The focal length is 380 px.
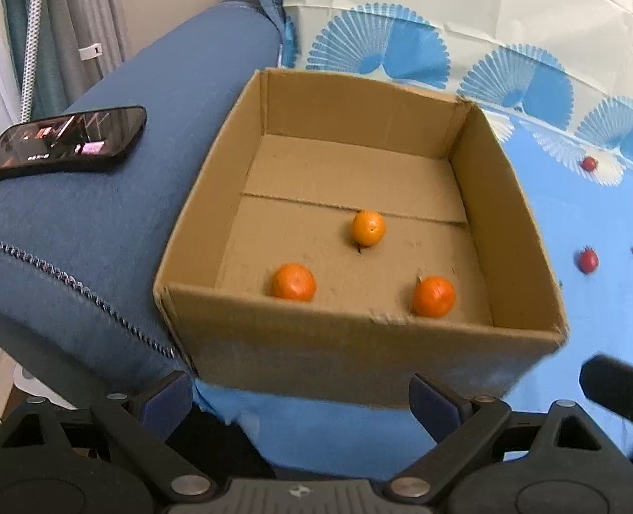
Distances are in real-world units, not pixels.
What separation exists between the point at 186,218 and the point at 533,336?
0.251 meters

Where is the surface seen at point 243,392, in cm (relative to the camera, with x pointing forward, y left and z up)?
(30.0, 6.3, -11.5)

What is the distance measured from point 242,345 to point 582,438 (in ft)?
0.704

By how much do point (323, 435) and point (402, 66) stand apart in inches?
25.32

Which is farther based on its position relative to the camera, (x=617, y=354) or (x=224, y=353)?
(x=617, y=354)

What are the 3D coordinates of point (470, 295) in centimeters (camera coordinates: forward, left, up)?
(35.3, -15.6, -3.7)

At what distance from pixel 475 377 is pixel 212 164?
0.271m

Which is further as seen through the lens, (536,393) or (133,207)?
(536,393)

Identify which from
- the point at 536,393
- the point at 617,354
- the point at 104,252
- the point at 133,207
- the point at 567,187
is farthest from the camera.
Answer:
the point at 567,187

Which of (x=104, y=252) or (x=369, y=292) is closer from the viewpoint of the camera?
(x=104, y=252)

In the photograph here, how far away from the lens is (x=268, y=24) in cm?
57.0

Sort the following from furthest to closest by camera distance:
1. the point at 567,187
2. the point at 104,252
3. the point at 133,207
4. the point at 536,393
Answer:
the point at 567,187
the point at 536,393
the point at 133,207
the point at 104,252

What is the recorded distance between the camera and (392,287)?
1.168 feet

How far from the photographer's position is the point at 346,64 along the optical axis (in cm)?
64.4

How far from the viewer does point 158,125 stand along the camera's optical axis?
300mm

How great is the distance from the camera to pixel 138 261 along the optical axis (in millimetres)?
242

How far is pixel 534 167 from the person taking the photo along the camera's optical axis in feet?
1.850

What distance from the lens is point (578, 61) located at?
55.0 centimetres

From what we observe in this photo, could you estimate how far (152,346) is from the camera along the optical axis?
24.4 cm

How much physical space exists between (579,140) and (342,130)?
58.5 centimetres

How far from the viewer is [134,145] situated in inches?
10.17

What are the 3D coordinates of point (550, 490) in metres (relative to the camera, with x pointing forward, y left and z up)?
(0.049, -0.045, -0.042)

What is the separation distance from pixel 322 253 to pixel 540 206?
1.216 feet
